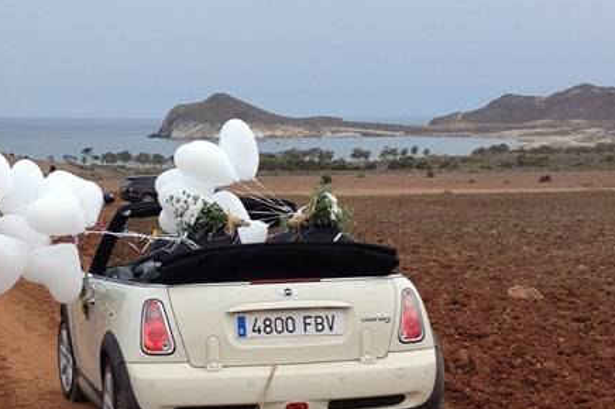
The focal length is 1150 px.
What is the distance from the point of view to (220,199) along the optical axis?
782cm

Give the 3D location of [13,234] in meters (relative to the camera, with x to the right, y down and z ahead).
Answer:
(-1.91, 0.20, 7.34)

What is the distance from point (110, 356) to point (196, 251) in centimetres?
82

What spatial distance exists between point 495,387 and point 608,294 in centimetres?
425

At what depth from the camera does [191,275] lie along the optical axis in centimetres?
652

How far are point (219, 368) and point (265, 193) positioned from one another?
248 centimetres

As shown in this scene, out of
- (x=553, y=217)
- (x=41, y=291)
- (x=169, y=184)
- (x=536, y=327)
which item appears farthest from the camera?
(x=553, y=217)

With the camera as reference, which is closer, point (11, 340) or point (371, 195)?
point (11, 340)

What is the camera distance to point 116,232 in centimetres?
791

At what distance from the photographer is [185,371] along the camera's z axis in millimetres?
6288

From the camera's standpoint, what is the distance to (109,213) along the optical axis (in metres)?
32.1

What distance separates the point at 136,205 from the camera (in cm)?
816

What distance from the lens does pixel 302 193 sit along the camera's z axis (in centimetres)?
5246

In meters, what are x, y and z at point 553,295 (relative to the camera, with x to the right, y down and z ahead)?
(2.67, 0.99, 12.66)

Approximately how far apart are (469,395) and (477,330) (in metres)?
1.96

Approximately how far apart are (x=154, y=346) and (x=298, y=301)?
2.78ft

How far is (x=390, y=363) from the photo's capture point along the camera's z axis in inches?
259

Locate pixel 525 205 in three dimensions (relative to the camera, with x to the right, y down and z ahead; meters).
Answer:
(7.63, 0.03, 40.89)

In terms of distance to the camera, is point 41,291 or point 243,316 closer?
point 243,316

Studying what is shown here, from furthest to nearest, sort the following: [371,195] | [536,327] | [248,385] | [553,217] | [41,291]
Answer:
1. [371,195]
2. [553,217]
3. [41,291]
4. [536,327]
5. [248,385]

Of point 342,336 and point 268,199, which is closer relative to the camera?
point 342,336

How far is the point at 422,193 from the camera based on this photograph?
51222 mm

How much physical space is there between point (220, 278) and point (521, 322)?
519 cm
